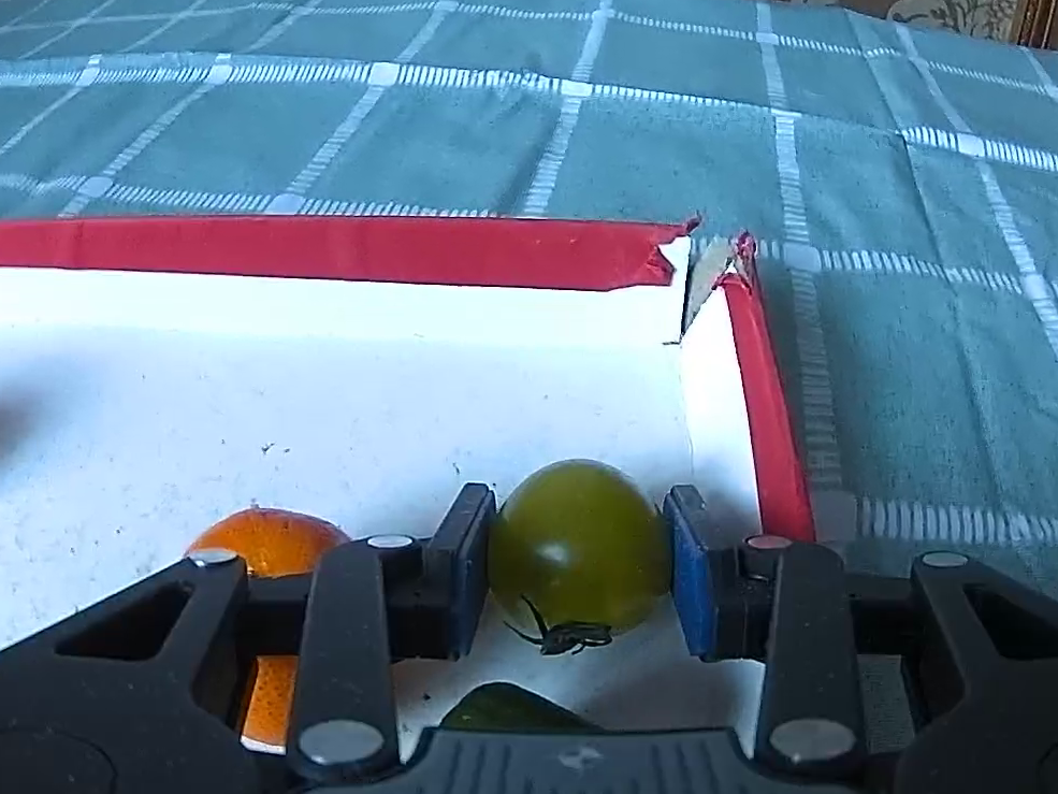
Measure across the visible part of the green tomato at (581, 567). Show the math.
Real size ≈ 3.0 cm
Edges: (532, 474), (616, 635)
Size in pixels = √((616 - 532)² + (635 - 474)²) = 182 px
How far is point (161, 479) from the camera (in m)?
0.17
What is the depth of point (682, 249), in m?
0.20
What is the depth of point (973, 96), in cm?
36.6
